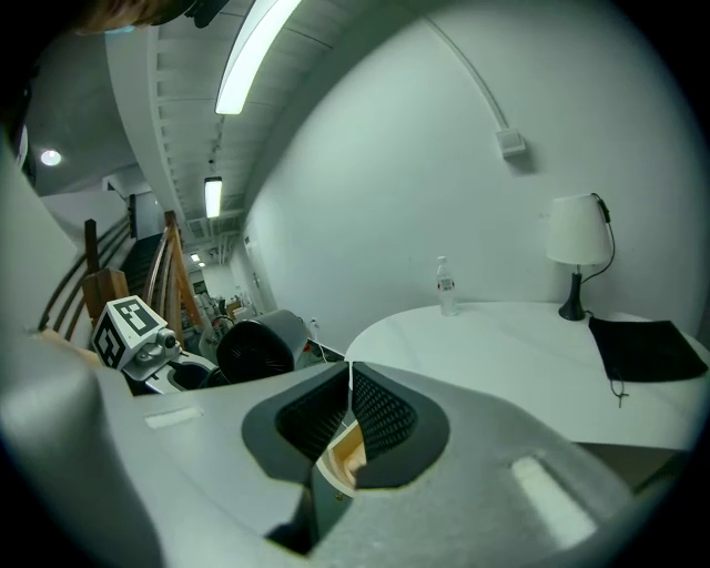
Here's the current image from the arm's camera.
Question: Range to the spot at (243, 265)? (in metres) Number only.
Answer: 3.69

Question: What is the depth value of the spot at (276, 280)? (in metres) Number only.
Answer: 2.29

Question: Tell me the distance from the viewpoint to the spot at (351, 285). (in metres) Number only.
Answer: 1.18

